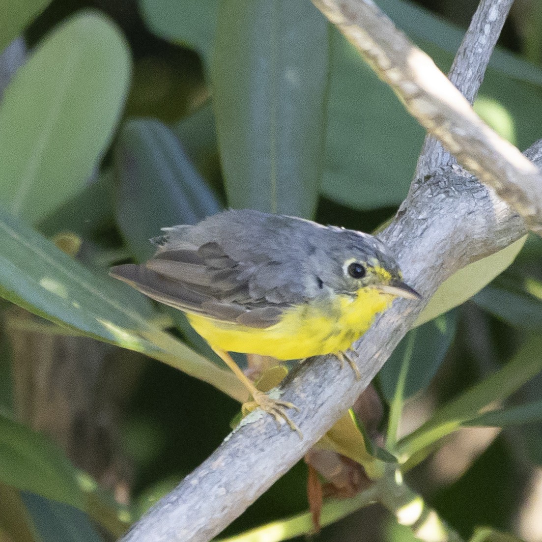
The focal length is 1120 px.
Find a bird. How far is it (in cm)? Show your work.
Pixel: (272, 287)
Edges: (109, 272), (419, 298)
Span in pixels = √((419 - 109)² + (298 - 272)²) = 311 px
Actual span ≈ 11.2 cm
Distance from the camera = focal length × actual span / span in pixels = 1120 × 11.2 / 311 = 40.3 cm
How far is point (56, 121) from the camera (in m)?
0.552
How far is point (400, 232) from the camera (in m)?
0.424
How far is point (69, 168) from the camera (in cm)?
54.0
